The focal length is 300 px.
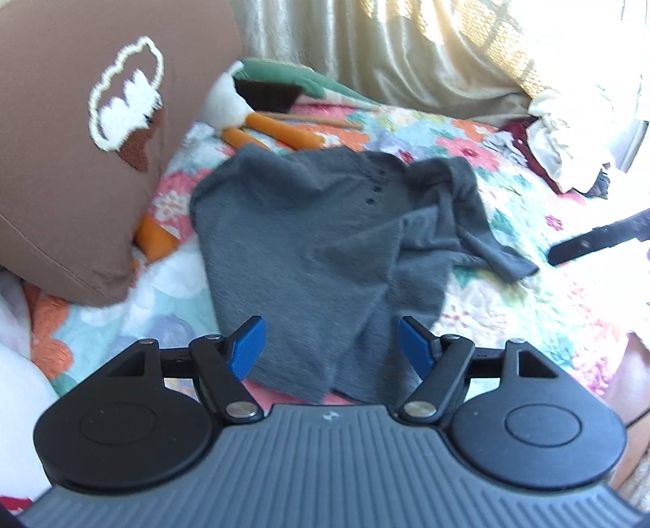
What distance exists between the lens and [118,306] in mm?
247

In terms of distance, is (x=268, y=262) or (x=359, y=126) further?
(x=359, y=126)

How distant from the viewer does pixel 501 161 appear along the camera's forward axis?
2.015 ft

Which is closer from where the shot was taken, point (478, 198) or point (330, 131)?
point (478, 198)

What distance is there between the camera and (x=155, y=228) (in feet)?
1.042

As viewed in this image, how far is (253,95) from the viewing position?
559 millimetres

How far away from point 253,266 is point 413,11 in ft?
2.960

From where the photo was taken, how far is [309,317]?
292mm

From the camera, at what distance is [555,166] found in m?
0.564

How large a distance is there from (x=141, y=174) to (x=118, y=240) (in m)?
0.077

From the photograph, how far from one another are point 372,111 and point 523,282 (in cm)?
52.3

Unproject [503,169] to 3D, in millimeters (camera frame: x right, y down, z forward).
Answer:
(389, -185, 581)

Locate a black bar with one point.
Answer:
[588,241]

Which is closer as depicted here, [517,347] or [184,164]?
[517,347]

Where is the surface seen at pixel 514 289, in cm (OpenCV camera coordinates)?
(24.6, 4.8, 34.7)

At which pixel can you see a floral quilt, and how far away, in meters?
(507, 300), 0.333 meters

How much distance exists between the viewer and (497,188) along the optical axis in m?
0.526

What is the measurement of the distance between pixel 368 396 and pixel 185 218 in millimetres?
295

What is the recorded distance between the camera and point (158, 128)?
0.295 metres
